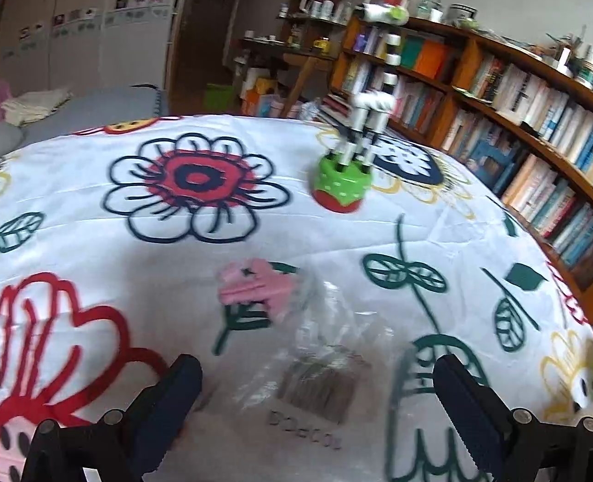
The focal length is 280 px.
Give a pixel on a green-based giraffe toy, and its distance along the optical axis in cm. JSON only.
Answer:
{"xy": [345, 180], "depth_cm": 20.6}

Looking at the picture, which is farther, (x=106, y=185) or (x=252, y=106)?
(x=252, y=106)

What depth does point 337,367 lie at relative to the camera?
0.418 feet

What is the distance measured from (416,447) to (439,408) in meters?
0.03

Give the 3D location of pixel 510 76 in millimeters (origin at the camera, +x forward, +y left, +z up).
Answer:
(657, -717, 613)

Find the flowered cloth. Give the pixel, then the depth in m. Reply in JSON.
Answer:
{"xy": [87, 208], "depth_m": 0.167}

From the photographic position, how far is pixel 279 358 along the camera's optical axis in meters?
0.12

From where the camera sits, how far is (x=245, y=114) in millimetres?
2338

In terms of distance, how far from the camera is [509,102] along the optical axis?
0.69m

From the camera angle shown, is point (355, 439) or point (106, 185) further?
point (106, 185)

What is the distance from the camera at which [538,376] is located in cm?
14.2

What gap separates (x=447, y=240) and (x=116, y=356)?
26.2 cm

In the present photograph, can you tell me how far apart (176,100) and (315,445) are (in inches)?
122.32

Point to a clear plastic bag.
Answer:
(322, 364)

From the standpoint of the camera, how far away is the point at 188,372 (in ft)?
0.31

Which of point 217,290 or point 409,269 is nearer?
point 217,290

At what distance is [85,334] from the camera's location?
107 millimetres

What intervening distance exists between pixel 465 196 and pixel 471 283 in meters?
0.17

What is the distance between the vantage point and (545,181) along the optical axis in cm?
63.4

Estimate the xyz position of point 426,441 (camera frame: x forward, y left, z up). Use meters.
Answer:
(0.104, -0.064, -0.099)
